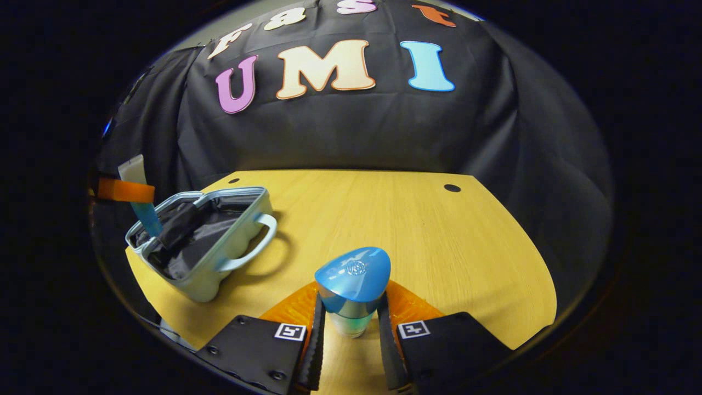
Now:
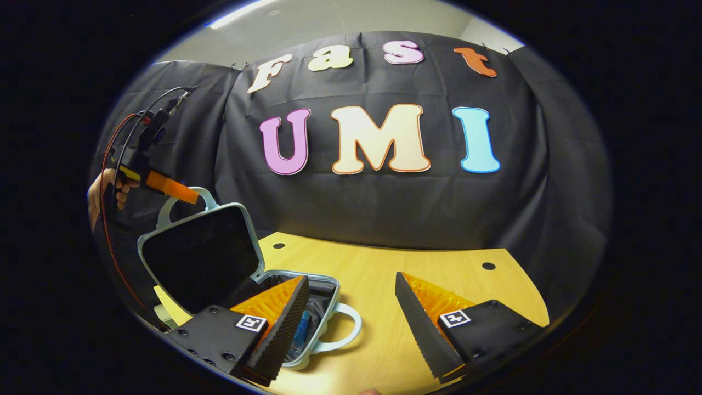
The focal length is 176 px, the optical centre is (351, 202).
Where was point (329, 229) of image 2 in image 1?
[280, 157]
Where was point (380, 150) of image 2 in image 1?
[323, 74]
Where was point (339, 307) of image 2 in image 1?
[262, 218]
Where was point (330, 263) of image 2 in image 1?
[276, 186]
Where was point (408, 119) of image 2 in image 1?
[352, 50]
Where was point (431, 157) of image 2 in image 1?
[376, 77]
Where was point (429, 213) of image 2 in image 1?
[378, 130]
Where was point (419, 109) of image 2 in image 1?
[364, 43]
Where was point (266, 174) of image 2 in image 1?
[220, 117]
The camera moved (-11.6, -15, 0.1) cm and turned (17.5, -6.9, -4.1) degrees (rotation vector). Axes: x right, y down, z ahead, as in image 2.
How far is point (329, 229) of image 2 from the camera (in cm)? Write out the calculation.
Same point in image 1: (280, 157)
Lens distortion: too large to triangulate
Estimated depth ≈ 77.2 cm
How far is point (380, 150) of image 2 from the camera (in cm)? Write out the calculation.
Same point in image 1: (323, 74)
Lens distortion: too large to triangulate
Estimated depth ≈ 63.3 cm
